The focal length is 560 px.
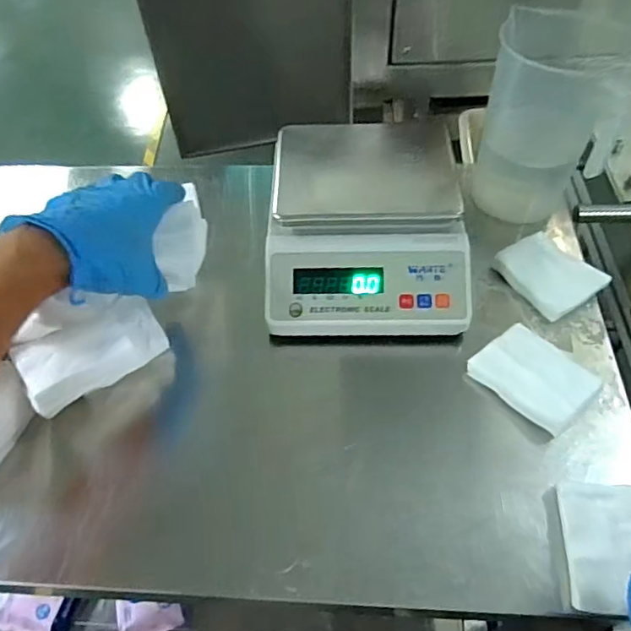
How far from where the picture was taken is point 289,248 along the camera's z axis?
0.520 meters

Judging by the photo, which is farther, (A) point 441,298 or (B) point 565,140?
(B) point 565,140

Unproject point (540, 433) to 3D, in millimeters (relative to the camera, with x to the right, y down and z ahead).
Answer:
(187, 100, 464)

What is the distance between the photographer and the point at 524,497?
435mm

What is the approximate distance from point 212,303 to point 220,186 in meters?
0.166

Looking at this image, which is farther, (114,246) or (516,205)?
(516,205)

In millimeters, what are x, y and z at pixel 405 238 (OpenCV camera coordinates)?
(83, -71, 529)

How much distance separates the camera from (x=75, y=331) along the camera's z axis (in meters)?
0.471

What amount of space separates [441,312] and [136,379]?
28.3 centimetres

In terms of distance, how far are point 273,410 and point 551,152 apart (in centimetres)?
37.2

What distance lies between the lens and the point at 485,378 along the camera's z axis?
48.4 cm

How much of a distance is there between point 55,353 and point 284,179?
0.870 ft

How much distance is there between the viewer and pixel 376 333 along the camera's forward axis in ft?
1.688

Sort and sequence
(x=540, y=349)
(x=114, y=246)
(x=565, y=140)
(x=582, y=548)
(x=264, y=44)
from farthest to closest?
(x=264, y=44) → (x=565, y=140) → (x=540, y=349) → (x=114, y=246) → (x=582, y=548)

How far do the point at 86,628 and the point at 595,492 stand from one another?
835 millimetres

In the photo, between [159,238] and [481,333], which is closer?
[159,238]

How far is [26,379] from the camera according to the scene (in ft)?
1.471

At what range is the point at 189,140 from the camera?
1.841 metres

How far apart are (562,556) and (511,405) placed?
123 millimetres

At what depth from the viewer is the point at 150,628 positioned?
84.9cm

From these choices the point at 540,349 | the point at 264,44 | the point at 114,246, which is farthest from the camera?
the point at 264,44

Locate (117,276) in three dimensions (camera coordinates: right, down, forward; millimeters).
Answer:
(-162, -31, 453)

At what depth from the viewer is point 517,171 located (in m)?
0.576
